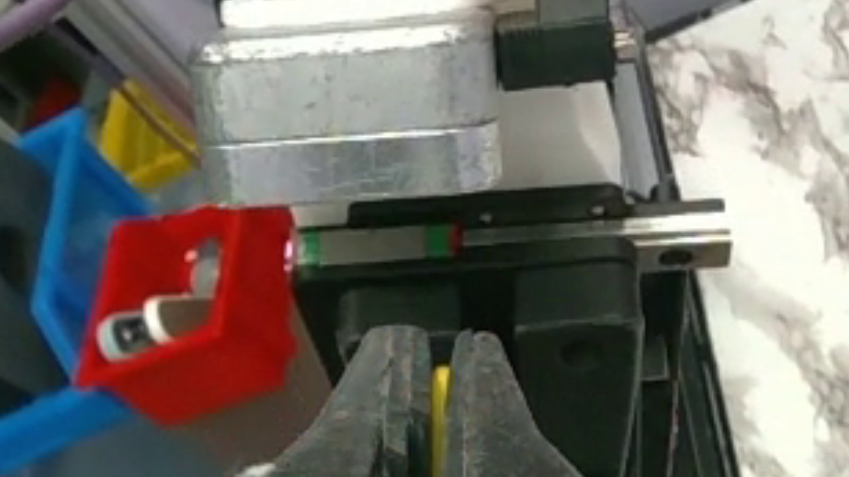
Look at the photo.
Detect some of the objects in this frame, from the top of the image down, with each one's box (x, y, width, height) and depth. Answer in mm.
small round metal part: [141, 295, 74, 47], 748 mm
small round metal part: [94, 309, 66, 55], 755 mm

